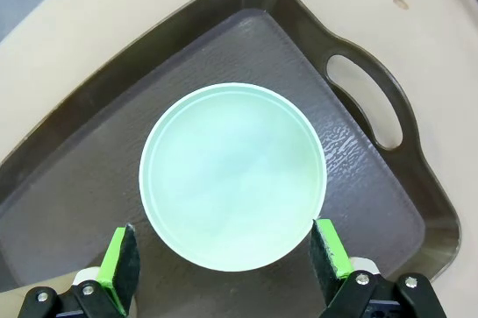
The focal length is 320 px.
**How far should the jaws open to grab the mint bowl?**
113 mm

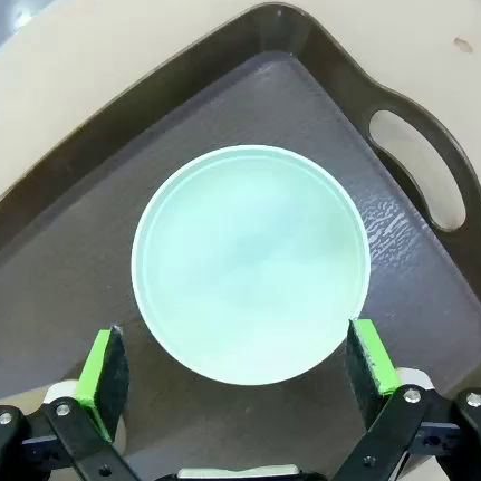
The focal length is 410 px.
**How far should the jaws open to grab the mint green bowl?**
113 mm

